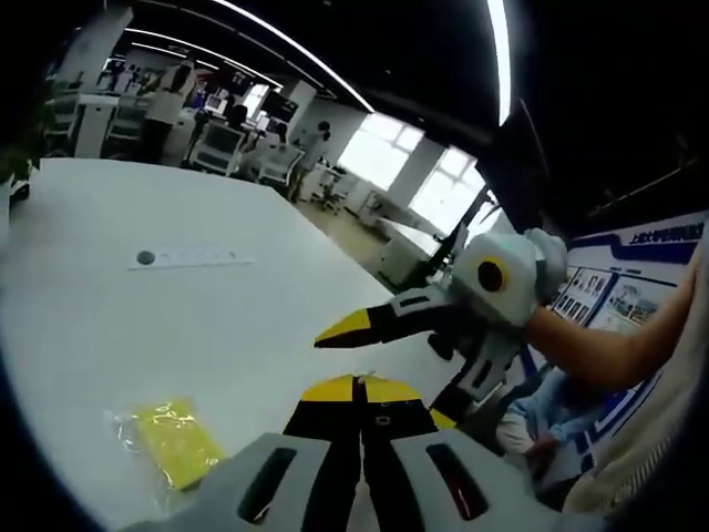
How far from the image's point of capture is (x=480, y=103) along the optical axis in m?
2.521

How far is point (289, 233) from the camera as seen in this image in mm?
767

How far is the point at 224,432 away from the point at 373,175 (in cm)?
543.5

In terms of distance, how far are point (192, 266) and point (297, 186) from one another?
11.717 ft

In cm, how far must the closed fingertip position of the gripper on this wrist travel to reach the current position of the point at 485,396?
9.8

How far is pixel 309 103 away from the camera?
5.472 meters

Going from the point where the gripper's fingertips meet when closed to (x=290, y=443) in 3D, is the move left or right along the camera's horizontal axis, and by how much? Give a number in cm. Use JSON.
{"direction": "left", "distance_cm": 1.6}

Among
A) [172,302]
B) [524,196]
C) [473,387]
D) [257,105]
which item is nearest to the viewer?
[473,387]

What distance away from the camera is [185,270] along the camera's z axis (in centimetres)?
35.5

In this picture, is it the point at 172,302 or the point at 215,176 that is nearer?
the point at 172,302

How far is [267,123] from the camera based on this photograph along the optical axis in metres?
2.906

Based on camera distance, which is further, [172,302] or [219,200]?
[219,200]

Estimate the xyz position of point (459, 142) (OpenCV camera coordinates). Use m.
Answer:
(2.076, -2.566, 4.035)

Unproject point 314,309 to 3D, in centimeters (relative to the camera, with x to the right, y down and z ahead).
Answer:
(-9.8, 9.4, 50.3)

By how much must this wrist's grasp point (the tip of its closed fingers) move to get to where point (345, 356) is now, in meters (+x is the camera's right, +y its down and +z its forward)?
(-0.024, 0.123, 0.307)

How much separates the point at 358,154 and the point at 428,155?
168.4 centimetres

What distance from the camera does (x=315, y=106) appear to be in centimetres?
557.7

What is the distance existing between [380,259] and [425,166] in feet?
8.172

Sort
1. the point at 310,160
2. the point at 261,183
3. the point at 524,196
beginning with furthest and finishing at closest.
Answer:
1. the point at 310,160
2. the point at 261,183
3. the point at 524,196

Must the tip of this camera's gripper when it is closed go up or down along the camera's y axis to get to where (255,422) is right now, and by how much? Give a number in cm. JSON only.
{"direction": "down", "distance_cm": 14.5}

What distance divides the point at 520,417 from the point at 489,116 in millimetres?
3819

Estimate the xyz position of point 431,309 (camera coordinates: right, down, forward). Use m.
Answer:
(0.061, 0.036, 0.188)

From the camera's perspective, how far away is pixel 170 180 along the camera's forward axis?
0.565m

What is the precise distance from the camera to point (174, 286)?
312 mm

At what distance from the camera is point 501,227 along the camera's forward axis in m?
3.910

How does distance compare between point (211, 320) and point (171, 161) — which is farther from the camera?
point (171, 161)

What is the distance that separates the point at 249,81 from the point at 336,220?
295.2 cm
